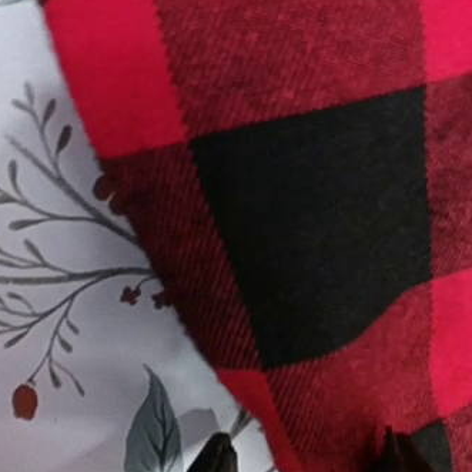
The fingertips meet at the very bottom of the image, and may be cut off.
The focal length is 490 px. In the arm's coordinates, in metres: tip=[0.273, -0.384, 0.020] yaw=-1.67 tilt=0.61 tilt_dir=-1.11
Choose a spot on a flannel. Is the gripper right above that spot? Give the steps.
Flannel: at (395, 109)
Going straight down, the gripper lands at: (309, 452)
Gap right in the picture ≈ 0.010 m
Gap up in the picture ≈ 0.069 m
Picture right, in the arm's axes = (cos(yaw), sin(yaw)) = (cos(-1.67), sin(-1.67)) = (-0.099, -0.995)
Picture up, in the arm's axes = (-sin(yaw), cos(yaw)) = (0.995, -0.099)
Move = gap right * picture right + gap up * picture up = 0.010 * (-0.099, -0.995) + 0.069 * (0.995, -0.099) = (0.068, -0.017) m
Goal = tip + move = (0.273, -0.384) + (0.068, -0.017) = (0.341, -0.401) m
Length of the move = sqrt(0.068^2 + (-0.017)^2) = 0.070 m
Lined up (within 0.02 m)? 0.070 >= 0.02, so no
